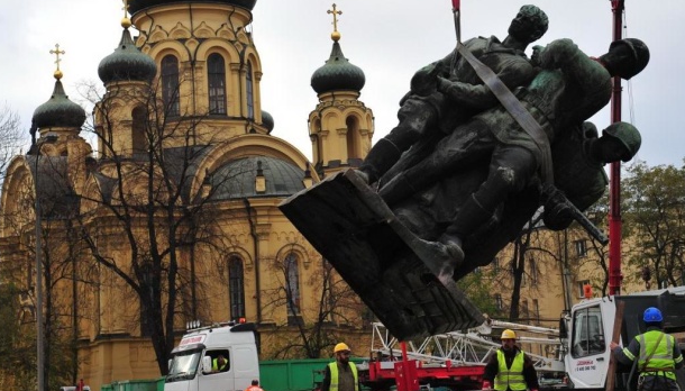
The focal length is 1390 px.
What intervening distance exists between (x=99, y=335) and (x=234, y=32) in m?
18.3

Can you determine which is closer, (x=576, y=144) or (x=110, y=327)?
(x=576, y=144)

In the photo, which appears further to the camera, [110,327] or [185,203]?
[110,327]

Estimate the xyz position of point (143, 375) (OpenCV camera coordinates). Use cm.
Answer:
(-888, 803, 6180)

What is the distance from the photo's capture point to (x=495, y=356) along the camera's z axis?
1131 centimetres

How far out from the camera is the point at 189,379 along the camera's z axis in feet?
95.8

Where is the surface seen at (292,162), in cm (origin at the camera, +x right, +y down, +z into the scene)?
(-256, -170, 7106)

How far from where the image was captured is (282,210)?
21.8ft

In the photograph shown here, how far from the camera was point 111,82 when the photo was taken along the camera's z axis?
2430 inches

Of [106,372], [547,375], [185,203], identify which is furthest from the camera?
[106,372]

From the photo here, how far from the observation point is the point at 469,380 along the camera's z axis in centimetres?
2879

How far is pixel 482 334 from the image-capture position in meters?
32.4

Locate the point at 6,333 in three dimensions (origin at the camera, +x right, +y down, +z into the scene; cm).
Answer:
(-1345, 550, 5544)

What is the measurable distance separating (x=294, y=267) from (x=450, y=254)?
5835 centimetres

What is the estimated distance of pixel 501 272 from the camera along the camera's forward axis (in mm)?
54705

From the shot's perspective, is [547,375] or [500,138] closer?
[500,138]

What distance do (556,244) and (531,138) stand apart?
160 ft

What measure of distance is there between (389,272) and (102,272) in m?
50.6

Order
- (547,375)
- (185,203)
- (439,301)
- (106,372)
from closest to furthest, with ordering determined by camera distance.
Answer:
1. (439,301)
2. (547,375)
3. (185,203)
4. (106,372)

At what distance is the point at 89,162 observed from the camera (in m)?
47.8

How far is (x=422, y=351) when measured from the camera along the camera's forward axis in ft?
111

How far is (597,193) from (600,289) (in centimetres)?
4206

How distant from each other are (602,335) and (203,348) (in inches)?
464
